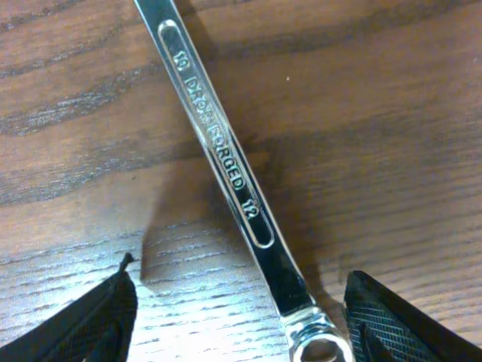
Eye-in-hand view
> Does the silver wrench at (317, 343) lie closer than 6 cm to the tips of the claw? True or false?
True
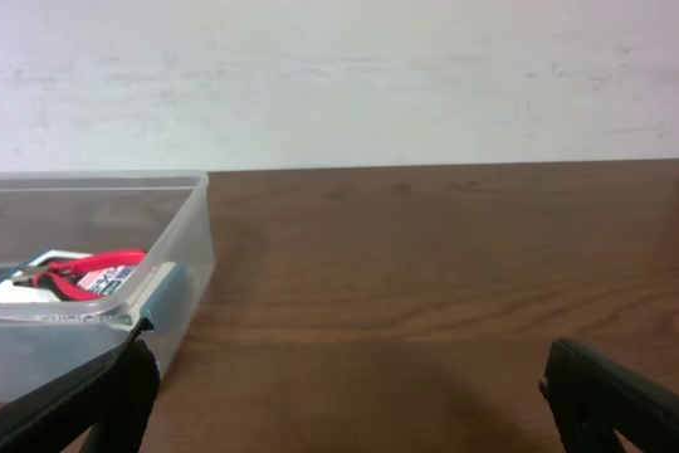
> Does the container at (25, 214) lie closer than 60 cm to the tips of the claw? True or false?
True
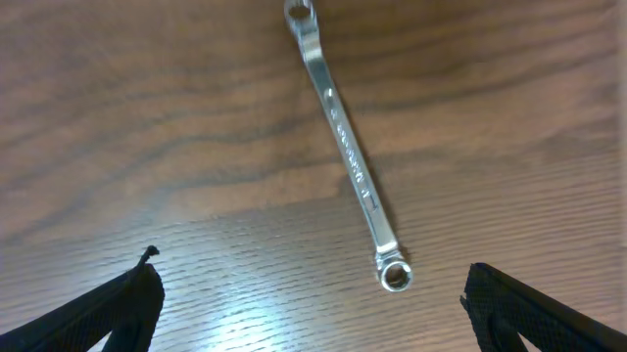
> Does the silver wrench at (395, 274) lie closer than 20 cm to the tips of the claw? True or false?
True
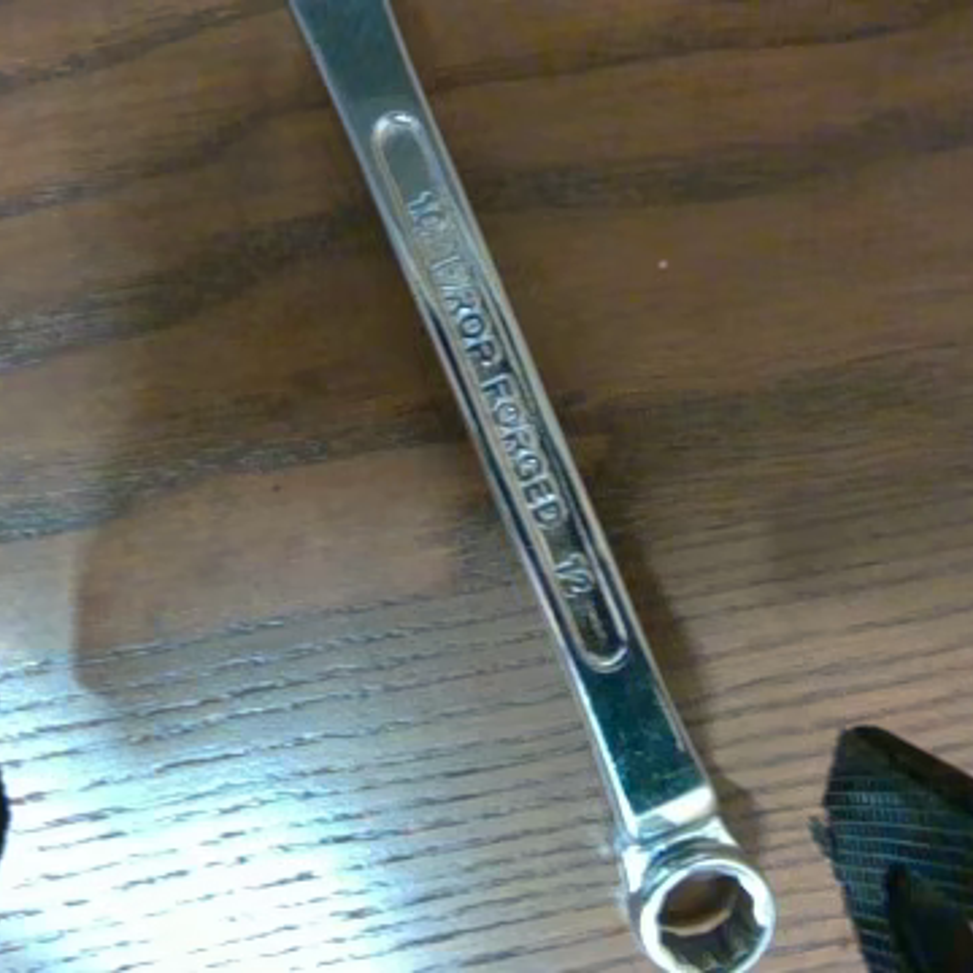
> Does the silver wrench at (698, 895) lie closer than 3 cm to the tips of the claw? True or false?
False
